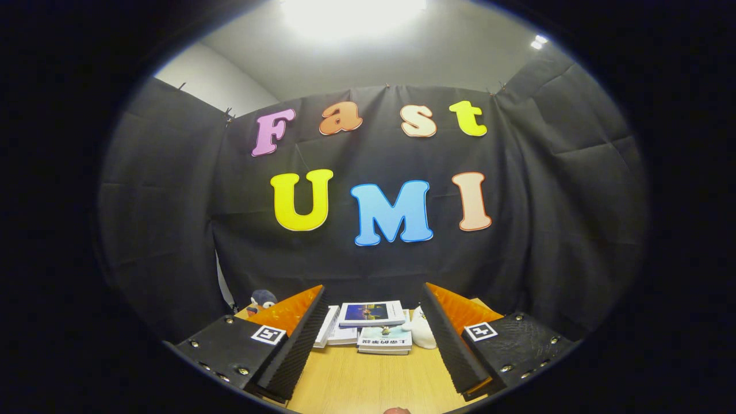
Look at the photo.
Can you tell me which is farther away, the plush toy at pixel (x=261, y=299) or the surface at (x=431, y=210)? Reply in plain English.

The more distant is the surface at (x=431, y=210).

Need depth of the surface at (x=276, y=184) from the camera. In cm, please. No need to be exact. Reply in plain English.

About 86 cm from the camera.

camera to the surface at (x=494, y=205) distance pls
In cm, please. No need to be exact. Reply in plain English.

76 cm, roughly.

